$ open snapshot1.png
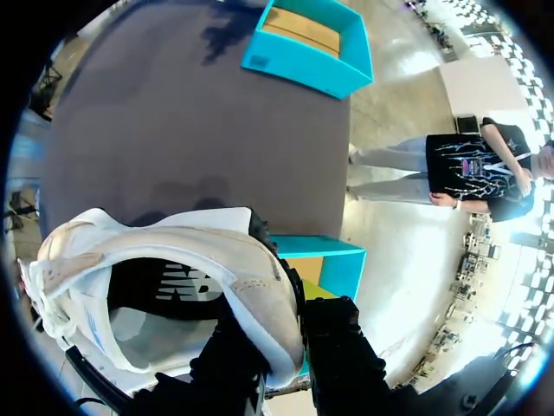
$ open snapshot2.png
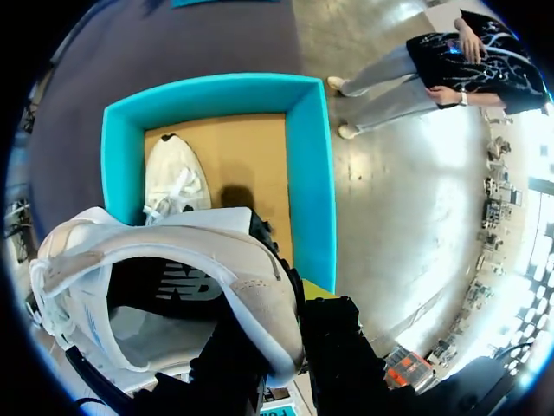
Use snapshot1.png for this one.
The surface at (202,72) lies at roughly 30.0 cm from the camera.
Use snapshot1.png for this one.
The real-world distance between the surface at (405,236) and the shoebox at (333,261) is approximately 208.3 cm.
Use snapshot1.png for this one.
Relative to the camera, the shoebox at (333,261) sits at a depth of 44.3 cm.
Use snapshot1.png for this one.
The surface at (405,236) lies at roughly 199.8 cm from the camera.
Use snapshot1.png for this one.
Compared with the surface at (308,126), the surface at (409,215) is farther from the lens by 157.3 cm.
